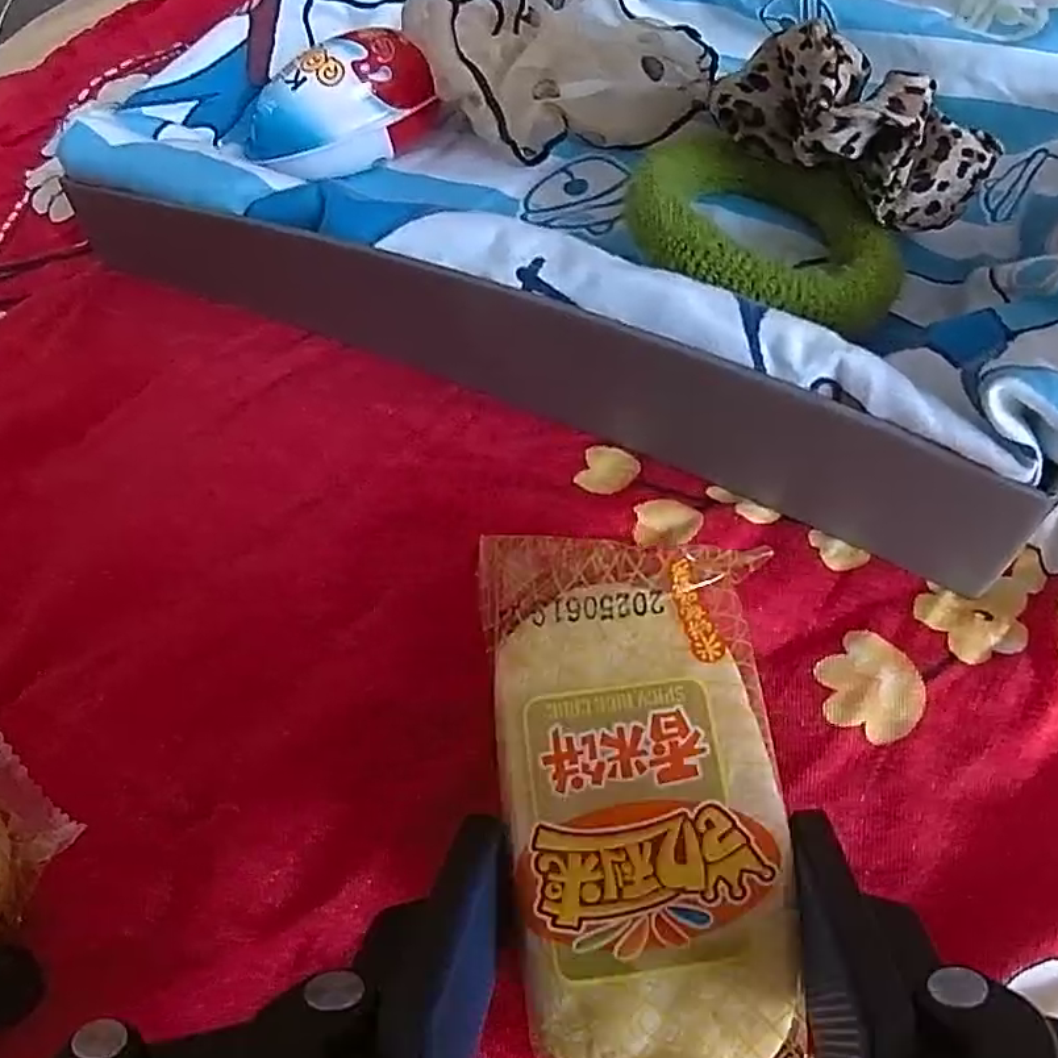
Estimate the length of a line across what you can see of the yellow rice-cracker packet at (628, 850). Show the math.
Real size ≈ 3.8 cm
Edges: (514, 852), (789, 849)
Size in the image = √((789 − 514)² + (852 − 849)²) = 275 px
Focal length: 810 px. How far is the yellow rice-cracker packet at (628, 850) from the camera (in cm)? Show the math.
Distance from the camera = focal length × real size ÷ size in the image = 810 × 3.8 ÷ 275 = 11.2 cm
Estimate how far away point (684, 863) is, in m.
0.10
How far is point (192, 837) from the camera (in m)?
0.13
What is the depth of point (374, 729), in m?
0.14
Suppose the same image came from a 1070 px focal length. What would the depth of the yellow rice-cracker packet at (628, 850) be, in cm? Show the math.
Distance from the camera = focal length × real size ÷ size in the image = 1070 × 3.8 ÷ 275 = 14.8 cm
